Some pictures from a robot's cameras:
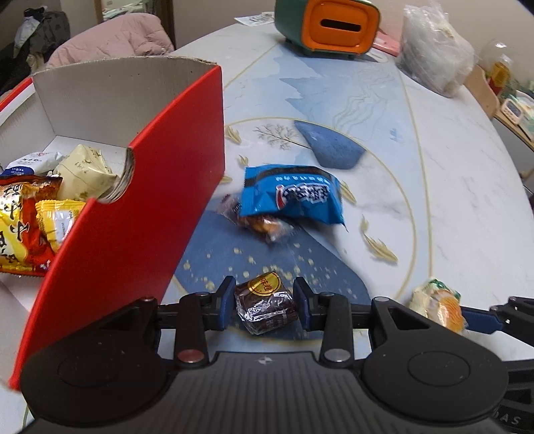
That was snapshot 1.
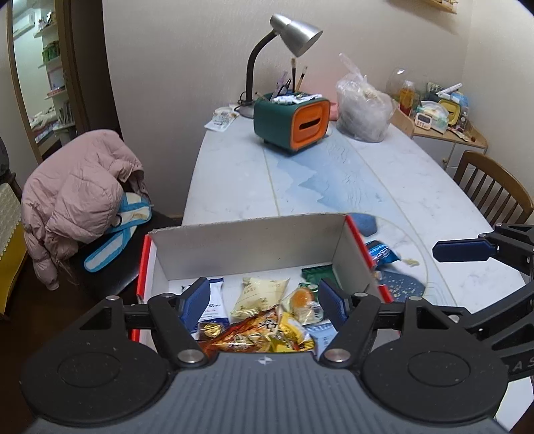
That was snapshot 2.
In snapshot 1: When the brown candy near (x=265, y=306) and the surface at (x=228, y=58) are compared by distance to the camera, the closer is the brown candy near (x=265, y=306).
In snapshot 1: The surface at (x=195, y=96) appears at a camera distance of 12.7 cm.
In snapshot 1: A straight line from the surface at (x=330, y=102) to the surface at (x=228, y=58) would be 21.4 cm long.
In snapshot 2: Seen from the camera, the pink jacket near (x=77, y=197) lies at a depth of 65.4 cm.
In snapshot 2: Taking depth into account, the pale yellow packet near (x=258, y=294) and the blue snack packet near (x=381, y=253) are 21.2 cm apart.
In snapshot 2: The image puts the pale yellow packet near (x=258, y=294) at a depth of 31.5 cm.
